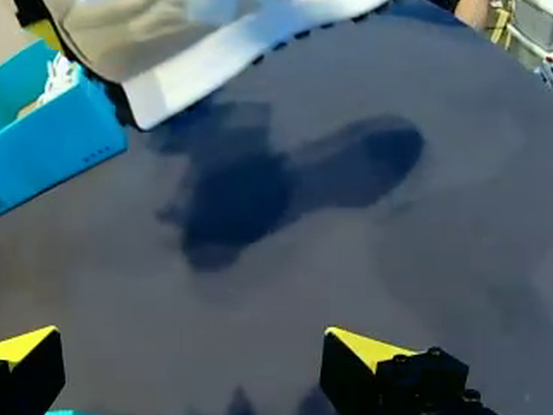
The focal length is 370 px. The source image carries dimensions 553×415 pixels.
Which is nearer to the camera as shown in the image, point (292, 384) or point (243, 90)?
point (292, 384)

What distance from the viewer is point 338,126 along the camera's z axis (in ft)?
1.521

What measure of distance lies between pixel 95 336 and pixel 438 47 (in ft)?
2.119

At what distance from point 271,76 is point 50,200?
0.410 metres

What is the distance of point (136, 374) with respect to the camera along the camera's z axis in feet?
1.063

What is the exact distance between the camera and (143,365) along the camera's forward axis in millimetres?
329

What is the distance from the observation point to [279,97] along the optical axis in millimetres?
520

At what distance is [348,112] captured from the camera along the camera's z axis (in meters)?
0.473

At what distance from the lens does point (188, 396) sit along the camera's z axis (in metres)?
0.305

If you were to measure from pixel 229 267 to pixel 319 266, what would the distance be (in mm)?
94

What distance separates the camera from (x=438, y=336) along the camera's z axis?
296 mm

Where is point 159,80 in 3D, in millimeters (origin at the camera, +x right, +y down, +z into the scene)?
(-68, -77, 202)

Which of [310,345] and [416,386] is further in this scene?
[310,345]

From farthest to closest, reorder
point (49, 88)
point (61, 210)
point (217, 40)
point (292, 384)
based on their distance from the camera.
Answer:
point (49, 88) > point (61, 210) > point (292, 384) > point (217, 40)

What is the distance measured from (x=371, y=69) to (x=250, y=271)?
354 millimetres

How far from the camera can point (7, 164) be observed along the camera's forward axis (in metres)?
0.449

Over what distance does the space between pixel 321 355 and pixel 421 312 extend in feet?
0.330

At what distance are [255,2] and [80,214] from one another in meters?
0.417

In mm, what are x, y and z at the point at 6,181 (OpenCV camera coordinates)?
(-432, -40, 469)

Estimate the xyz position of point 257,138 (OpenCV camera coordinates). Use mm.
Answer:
(-24, -91, 480)

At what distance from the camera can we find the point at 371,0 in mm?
185

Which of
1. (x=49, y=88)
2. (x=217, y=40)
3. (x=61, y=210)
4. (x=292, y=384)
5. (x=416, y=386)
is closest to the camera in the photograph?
(x=416, y=386)

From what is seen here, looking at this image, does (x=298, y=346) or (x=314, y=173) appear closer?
(x=298, y=346)
